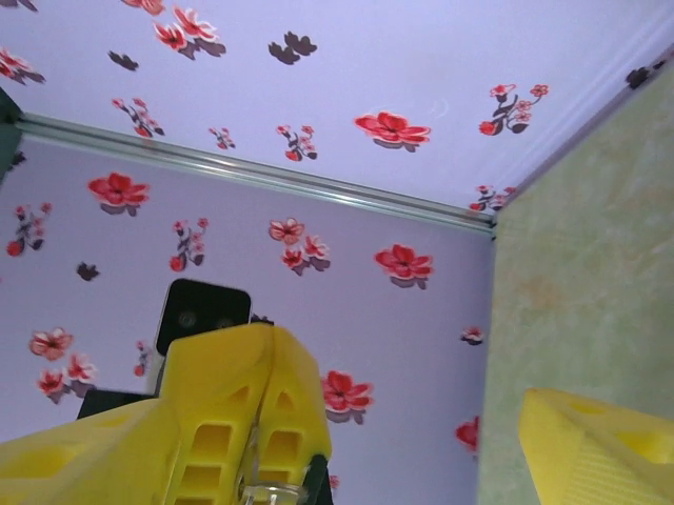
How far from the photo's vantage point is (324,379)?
2.415 feet

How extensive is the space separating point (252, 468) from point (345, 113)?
0.587 meters

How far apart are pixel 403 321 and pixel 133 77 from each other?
0.624m

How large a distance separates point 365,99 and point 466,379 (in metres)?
0.524

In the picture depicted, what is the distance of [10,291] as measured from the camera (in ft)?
2.377

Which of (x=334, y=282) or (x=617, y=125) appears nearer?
(x=617, y=125)

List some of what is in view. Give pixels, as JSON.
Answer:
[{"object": "key", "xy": [261, 490]}]

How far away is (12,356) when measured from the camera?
694mm

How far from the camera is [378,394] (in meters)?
0.737

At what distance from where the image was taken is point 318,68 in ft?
1.819

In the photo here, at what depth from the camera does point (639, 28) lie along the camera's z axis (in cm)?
41.3

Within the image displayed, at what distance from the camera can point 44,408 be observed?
67.5cm

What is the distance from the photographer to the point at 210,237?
0.794m

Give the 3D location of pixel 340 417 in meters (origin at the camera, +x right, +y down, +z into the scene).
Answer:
(0.001, 0.288, 0.719)

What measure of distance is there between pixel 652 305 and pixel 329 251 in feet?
1.774

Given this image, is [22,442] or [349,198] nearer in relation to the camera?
[22,442]

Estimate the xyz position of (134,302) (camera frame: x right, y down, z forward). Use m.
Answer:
(-0.374, 0.090, 0.743)

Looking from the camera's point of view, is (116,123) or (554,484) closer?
(554,484)
